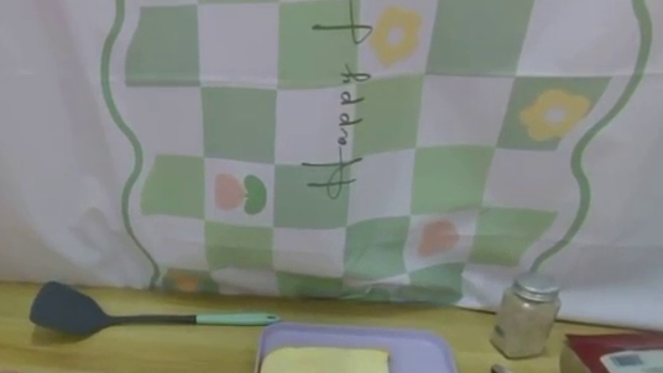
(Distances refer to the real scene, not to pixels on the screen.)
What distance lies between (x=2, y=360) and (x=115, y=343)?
0.14 meters

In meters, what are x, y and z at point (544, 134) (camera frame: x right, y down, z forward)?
(0.213, -0.055, 0.698)

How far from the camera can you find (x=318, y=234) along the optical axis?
27.45 inches

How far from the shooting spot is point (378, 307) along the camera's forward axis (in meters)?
0.81

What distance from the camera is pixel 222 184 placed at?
67.5 centimetres

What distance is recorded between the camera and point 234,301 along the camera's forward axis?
799 mm

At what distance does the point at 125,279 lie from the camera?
0.78 meters

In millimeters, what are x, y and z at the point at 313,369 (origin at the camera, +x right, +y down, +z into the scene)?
(-16, 227, 654)

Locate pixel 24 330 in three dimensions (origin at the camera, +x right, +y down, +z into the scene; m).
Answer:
(-0.396, 0.206, 0.694)

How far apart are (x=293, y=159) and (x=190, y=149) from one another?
0.12m

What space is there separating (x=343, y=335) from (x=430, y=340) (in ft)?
0.33

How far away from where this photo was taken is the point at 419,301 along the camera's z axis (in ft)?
2.71

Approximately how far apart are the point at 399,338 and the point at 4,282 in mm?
564

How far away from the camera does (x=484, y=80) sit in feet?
2.24

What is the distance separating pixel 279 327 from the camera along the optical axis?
0.73m

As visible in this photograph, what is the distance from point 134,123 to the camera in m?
0.65
